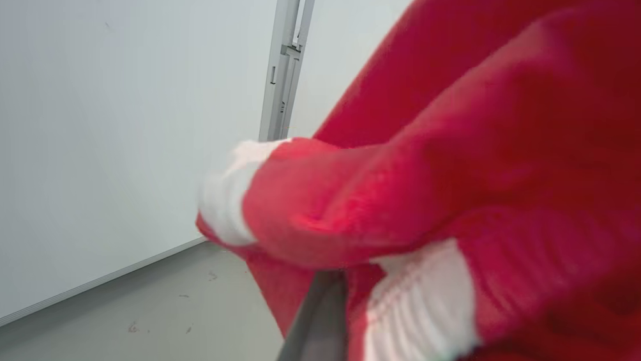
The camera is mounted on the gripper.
how far behind the point at x=22, y=87, depth-wise, is the point at x=158, y=49? ~0.092 meters
The point at x=32, y=168 closer than the point at x=46, y=353? Return a boolean. true
How far is the point at x=97, y=66 away from the point at x=32, y=168? ~0.162 meters
How far from the camera would you say the point at x=97, y=66 is? ~0.432 meters
Could you work out the distance between the point at x=83, y=88 and the point at x=46, y=353? ~0.450 meters
